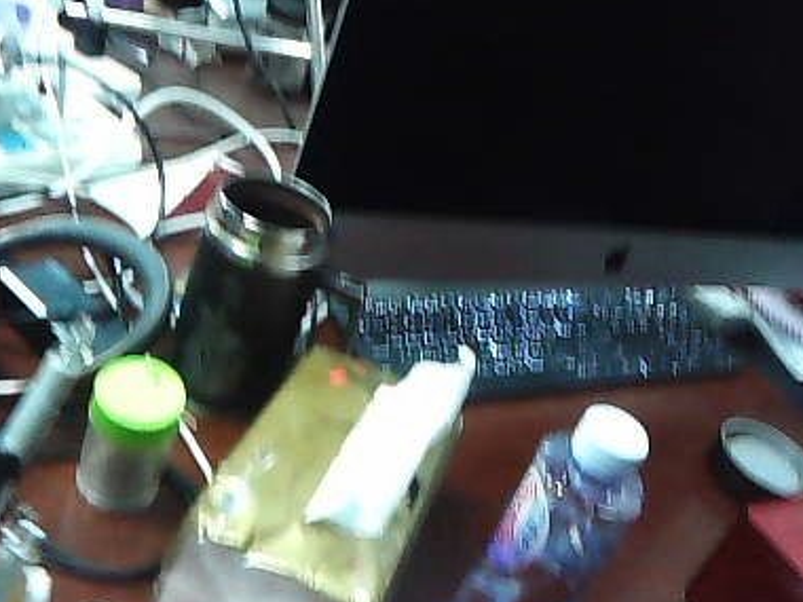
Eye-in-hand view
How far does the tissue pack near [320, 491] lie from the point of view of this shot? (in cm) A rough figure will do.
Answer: About 49cm
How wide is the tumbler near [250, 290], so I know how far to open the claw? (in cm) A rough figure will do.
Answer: About 8cm
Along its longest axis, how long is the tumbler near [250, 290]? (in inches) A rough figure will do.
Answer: About 6in
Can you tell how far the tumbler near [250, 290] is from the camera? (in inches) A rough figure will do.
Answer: About 24in
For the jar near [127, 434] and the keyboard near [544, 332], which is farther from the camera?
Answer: The keyboard
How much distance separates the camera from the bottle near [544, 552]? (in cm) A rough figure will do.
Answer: About 48cm
